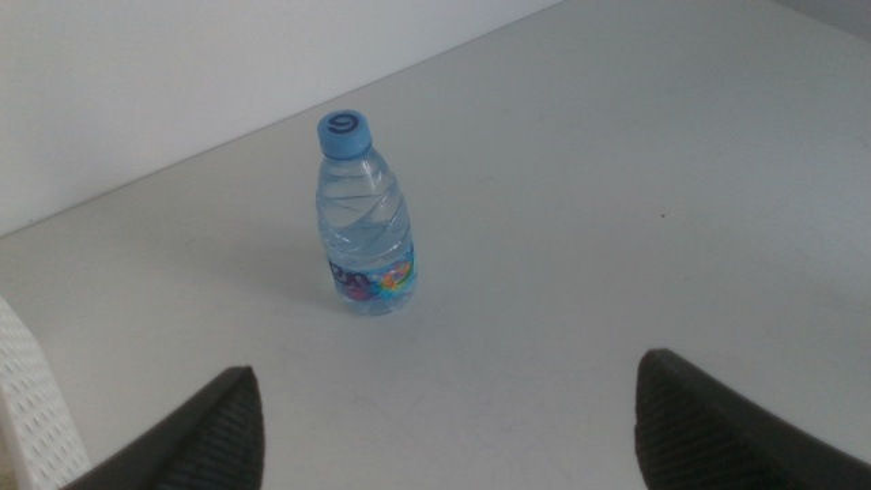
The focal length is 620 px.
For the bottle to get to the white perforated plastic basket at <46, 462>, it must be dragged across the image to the left.
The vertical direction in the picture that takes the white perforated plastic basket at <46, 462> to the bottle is up.
